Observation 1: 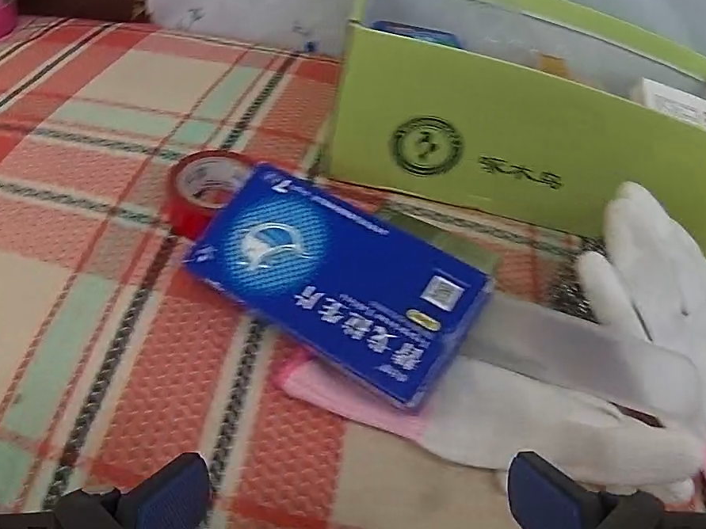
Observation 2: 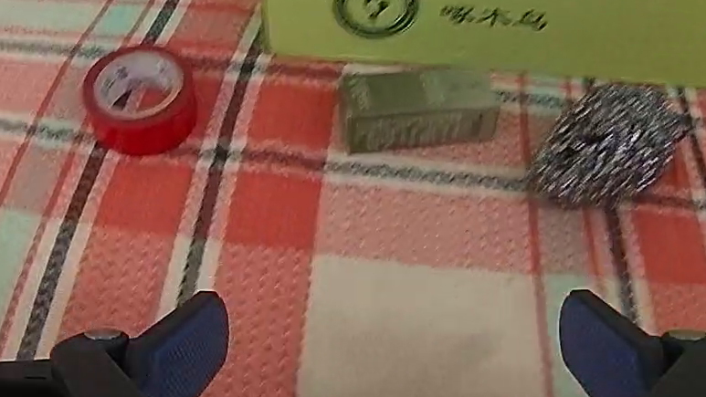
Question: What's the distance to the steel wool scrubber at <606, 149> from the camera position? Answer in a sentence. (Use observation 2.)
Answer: Its depth is about 0.235 m.

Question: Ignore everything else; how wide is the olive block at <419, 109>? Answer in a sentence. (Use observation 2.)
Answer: That'd be about 0.030 m.

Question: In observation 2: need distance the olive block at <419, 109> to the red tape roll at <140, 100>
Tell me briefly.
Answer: Looks like 0.111 m.

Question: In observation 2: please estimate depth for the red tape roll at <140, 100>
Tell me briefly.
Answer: Roughly 0.258 m.

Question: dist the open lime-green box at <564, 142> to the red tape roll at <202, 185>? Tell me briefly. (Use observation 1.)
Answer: Close to 0.174 m.

